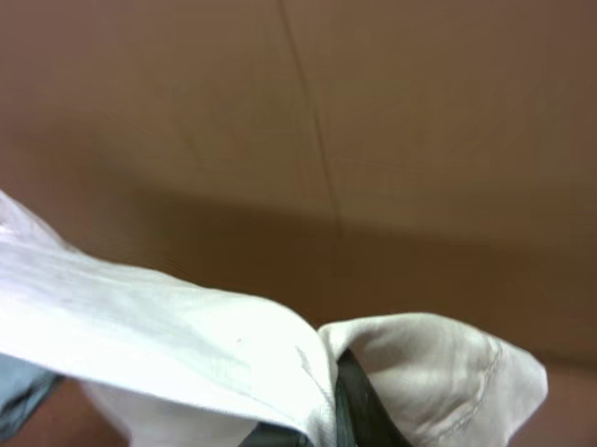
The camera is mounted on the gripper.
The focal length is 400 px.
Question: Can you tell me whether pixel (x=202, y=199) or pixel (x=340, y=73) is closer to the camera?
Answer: Pixel (x=340, y=73).

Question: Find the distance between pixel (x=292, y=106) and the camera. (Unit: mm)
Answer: Roughly 349 millimeters.

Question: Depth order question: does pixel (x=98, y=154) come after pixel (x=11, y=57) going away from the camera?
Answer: Yes.

